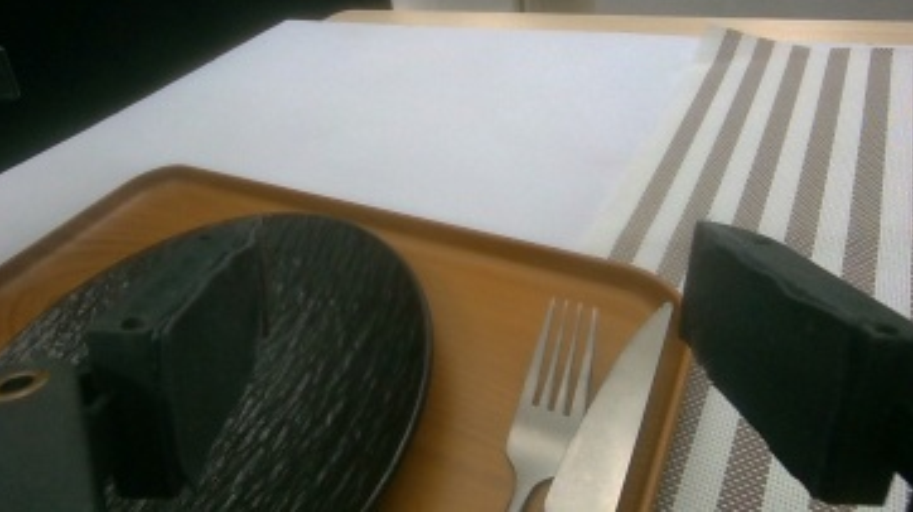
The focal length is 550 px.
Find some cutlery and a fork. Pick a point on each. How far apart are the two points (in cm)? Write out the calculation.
Cutlery: pixel (543, 435), depth ≈ 19.3 cm
Fork: pixel (546, 392), depth ≈ 20.4 cm
Offset across the image ≈ 1.2 cm
Depth offset = 20.4 − 19.3 = 1.1 cm
Total distance = √(offset across the image² + depth offset²) = √(1.2² + 1.1²) = 1.6 cm
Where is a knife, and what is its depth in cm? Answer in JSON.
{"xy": [611, 409], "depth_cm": 19.1}
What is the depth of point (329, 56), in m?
0.56
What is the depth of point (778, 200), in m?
0.27
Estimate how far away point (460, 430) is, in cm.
20.4
